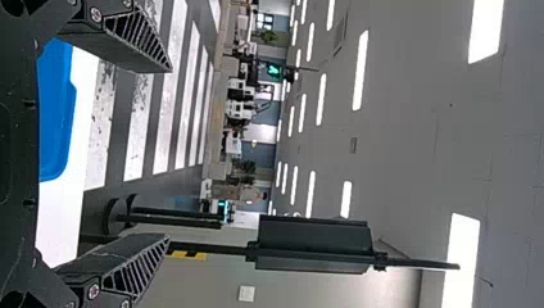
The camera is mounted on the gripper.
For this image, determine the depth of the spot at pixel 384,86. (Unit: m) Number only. 3.44
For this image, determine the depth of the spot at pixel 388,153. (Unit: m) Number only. 3.18
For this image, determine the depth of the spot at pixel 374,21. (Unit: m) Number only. 3.95
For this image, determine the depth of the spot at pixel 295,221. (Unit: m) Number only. 1.70
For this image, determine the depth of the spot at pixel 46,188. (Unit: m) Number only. 0.41
